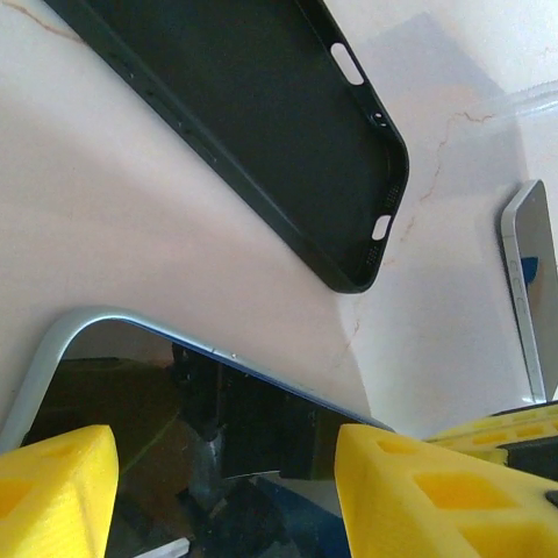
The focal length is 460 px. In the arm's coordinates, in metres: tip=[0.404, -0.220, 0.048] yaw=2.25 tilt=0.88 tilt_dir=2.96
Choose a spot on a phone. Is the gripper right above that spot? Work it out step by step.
Phone: at (194, 407)
Going straight down, the gripper lands at: (154, 426)
Offset right in the picture ~ 0.013 m
Offset up in the picture ~ 0.004 m
Picture right, in the arm's axes = (cos(yaw), sin(yaw)) = (cos(2.25), sin(2.25)) = (-0.628, 0.778)
Picture up, in the arm's axes = (-sin(yaw), cos(yaw)) = (-0.778, -0.628)
Move = offset right * picture right + offset up * picture up = 0.013 * (-0.628, 0.778) + 0.004 * (-0.778, -0.628) = (-0.011, 0.008) m
New position = tip + move = (0.404, -0.220) + (-0.011, 0.008) = (0.393, -0.212) m
Distance to move = sqrt((-0.011)**2 + 0.008**2) = 0.014 m
Lined up (within 0.02 m)? 0.014 < 0.02, so yes
